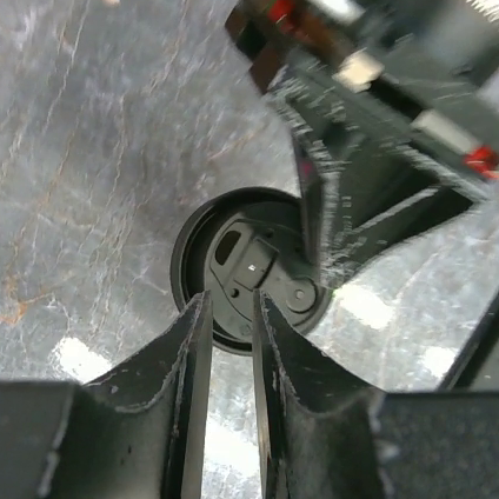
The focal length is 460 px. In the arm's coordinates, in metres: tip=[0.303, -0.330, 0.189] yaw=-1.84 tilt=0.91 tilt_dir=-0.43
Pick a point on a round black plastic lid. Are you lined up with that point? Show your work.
Round black plastic lid: pixel (238, 246)
Going straight down, the gripper lands at: (184, 276)
Gap right in the image ≈ 0.017 m
Gap up in the image ≈ 0.019 m
Image right, in the arm's axes = (cos(yaw), sin(yaw)) = (cos(-1.84), sin(-1.84)) = (-0.266, -0.964)
Image up, in the arm's axes = (-sin(yaw), cos(yaw)) = (0.964, -0.266)
Move = gap right * image right + gap up * image up = 0.017 * (-0.266, -0.964) + 0.019 * (0.964, -0.266) = (0.014, -0.021) m
New position = tip + move = (0.303, -0.330) + (0.014, -0.021) = (0.317, -0.351) m
Length of the move = sqrt(0.014^2 + (-0.021)^2) = 0.025 m
Lined up (within 0.02 m)? 0.025 >= 0.02, so no
